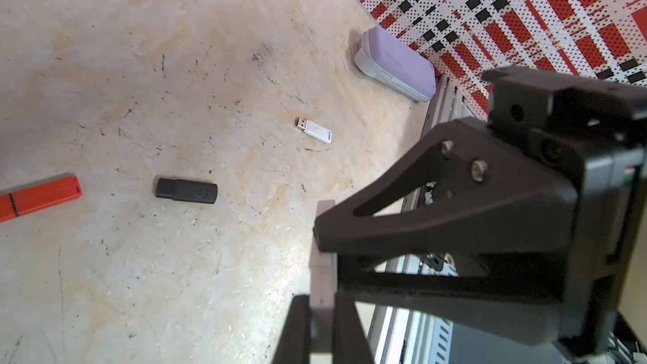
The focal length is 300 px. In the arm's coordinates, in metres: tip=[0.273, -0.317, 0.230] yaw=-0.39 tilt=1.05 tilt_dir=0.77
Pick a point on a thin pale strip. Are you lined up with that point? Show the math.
Thin pale strip: at (323, 282)
Going straight down, the gripper lands at: (176, 301)
Offset right in the image: about -0.001 m
Offset up in the image: about 0.007 m
Image right, in the arm's axes = (cos(yaw), sin(yaw)) = (cos(-0.39), sin(-0.39)) = (0.925, -0.380)
Image up, in the arm's axes = (-sin(yaw), cos(yaw)) = (0.380, 0.925)
Move = offset right * image right + offset up * image up = -0.001 * (0.925, -0.380) + 0.007 * (0.380, 0.925) = (0.002, 0.007) m
New position = tip + move = (0.273, -0.317) + (0.002, 0.007) = (0.275, -0.310) m
Length of the move = sqrt(0.002^2 + 0.007^2) = 0.007 m
Lined up (within 0.02 m)? 0.007 < 0.02, so yes
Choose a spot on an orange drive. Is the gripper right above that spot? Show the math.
Orange drive: at (28, 200)
Going straight down, the gripper lands at: (176, 301)
Offset right in the image: about -0.117 m
Offset up in the image: about 0.063 m
Image right, in the arm's axes = (cos(yaw), sin(yaw)) = (cos(-0.39), sin(-0.39)) = (0.925, -0.380)
Image up, in the arm's axes = (-sin(yaw), cos(yaw)) = (0.380, 0.925)
Move = offset right * image right + offset up * image up = -0.117 * (0.925, -0.380) + 0.063 * (0.380, 0.925) = (-0.084, 0.103) m
New position = tip + move = (0.273, -0.317) + (-0.084, 0.103) = (0.189, -0.214) m
Length of the move = sqrt((-0.084)^2 + 0.103^2) = 0.133 m
Lined up (within 0.02 m)? 0.133 >= 0.02, so no
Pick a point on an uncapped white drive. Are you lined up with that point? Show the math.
Uncapped white drive: at (314, 129)
Going straight down, the gripper lands at: (176, 301)
Offset right in the image: about 0.135 m
Offset up in the image: about 0.193 m
Image right, in the arm's axes = (cos(yaw), sin(yaw)) = (cos(-0.39), sin(-0.39)) = (0.925, -0.380)
Image up, in the arm's axes = (-sin(yaw), cos(yaw)) = (0.380, 0.925)
Move = offset right * image right + offset up * image up = 0.135 * (0.925, -0.380) + 0.193 * (0.380, 0.925) = (0.198, 0.127) m
New position = tip + move = (0.273, -0.317) + (0.198, 0.127) = (0.471, -0.190) m
Length of the move = sqrt(0.198^2 + 0.127^2) = 0.235 m
Lined up (within 0.02 m)? 0.235 >= 0.02, so no
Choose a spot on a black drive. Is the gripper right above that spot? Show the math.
Black drive: at (188, 191)
Going straight down, the gripper lands at: (176, 301)
Offset right in the image: about -0.009 m, ignoring height (the point only appears right of the landing spot because of the viewpoint)
Offset up in the image: about 0.087 m
Image right, in the arm's axes = (cos(yaw), sin(yaw)) = (cos(-0.39), sin(-0.39)) = (0.925, -0.380)
Image up, in the arm's axes = (-sin(yaw), cos(yaw)) = (0.380, 0.925)
Move = offset right * image right + offset up * image up = -0.009 * (0.925, -0.380) + 0.087 * (0.380, 0.925) = (0.025, 0.084) m
New position = tip + move = (0.273, -0.317) + (0.025, 0.084) = (0.298, -0.233) m
Length of the move = sqrt(0.025^2 + 0.084^2) = 0.088 m
Lined up (within 0.02 m)? 0.088 >= 0.02, so no
